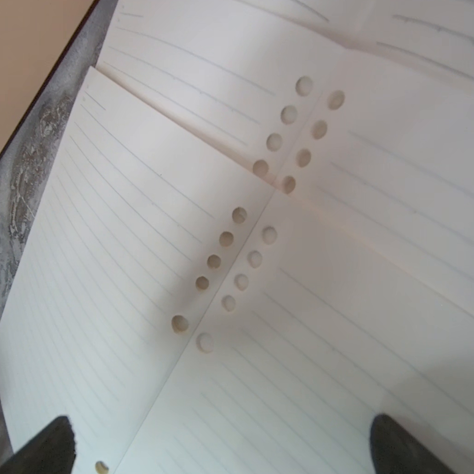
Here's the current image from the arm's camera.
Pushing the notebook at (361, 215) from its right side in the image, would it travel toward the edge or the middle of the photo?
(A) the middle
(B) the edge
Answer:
(A) the middle
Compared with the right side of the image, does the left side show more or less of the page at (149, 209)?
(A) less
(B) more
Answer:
(B) more
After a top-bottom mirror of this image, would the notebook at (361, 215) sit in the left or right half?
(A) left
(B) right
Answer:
(B) right
